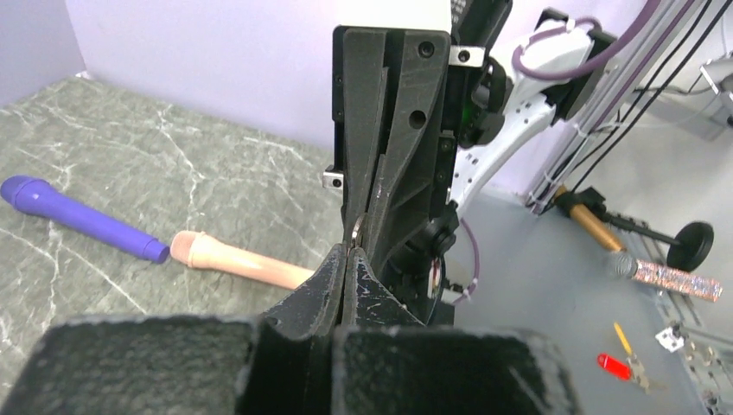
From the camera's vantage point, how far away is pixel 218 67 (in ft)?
2.421

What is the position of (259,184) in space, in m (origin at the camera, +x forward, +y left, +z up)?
(0.655, 0.186, 0.044)

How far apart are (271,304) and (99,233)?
24.6 cm

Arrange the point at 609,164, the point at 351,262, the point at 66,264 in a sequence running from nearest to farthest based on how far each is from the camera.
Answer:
the point at 351,262
the point at 66,264
the point at 609,164

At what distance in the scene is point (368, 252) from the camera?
15.5cm

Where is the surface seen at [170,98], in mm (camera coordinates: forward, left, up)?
(804, 423, 242)

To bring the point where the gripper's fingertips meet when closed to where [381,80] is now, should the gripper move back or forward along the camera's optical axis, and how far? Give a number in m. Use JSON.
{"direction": "forward", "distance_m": 0.030}

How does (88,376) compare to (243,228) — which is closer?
(88,376)

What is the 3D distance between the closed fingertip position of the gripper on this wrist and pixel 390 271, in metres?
0.417

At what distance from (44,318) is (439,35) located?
0.512 metres

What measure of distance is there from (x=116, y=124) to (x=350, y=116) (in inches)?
27.11

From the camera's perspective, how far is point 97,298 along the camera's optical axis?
44.8cm

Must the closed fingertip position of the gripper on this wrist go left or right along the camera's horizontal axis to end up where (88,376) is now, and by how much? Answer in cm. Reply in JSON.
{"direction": "left", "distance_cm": 1.7}

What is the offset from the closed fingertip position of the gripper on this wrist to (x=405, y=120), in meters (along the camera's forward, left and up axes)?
(0.025, -0.025, 0.059)

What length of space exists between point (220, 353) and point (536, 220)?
2.642ft

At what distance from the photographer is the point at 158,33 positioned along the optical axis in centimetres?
71.5

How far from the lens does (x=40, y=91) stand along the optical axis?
0.703m

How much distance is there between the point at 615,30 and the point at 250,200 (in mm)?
657

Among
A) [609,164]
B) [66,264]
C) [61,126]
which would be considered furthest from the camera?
[609,164]

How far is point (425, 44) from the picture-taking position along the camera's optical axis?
0.175 meters

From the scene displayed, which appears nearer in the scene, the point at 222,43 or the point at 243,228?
the point at 243,228

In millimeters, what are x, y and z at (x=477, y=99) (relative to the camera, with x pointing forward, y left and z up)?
(308, -93, 91)

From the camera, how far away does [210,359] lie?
32 millimetres

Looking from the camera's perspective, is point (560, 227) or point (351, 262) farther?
point (560, 227)

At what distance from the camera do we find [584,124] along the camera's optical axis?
66.0 centimetres

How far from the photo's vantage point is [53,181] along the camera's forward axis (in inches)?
21.98

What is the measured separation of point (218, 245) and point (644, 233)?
800 mm
